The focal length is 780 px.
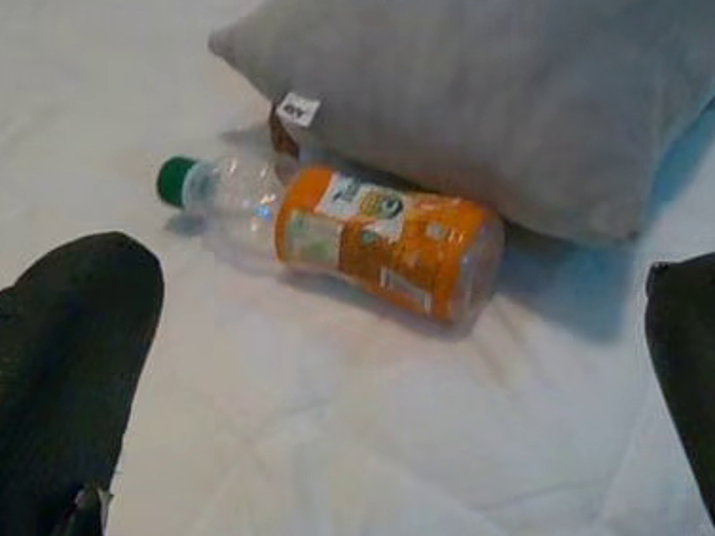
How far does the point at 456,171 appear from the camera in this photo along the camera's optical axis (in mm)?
358

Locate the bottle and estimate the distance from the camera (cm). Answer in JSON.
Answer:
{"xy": [357, 230], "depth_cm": 35.4}

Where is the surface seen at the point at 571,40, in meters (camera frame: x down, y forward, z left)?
(-0.099, 0.336, -0.093)

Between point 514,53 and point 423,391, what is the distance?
153mm

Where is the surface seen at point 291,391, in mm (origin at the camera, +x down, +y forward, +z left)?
(53, 342, 29)

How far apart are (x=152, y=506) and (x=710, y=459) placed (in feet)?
0.843

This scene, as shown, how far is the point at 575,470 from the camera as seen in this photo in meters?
0.319

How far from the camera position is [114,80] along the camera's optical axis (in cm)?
58.1

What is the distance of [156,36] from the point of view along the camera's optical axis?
0.643 m

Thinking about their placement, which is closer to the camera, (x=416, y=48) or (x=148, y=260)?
(x=148, y=260)

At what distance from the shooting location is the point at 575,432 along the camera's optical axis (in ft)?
1.075

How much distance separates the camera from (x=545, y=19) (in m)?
0.339

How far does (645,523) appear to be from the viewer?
1.032ft

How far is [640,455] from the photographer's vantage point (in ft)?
1.064

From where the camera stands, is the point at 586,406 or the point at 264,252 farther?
the point at 264,252

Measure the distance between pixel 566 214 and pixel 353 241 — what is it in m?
0.094

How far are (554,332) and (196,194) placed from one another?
194 mm

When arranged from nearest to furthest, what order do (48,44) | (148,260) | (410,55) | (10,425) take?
1. (10,425)
2. (148,260)
3. (410,55)
4. (48,44)
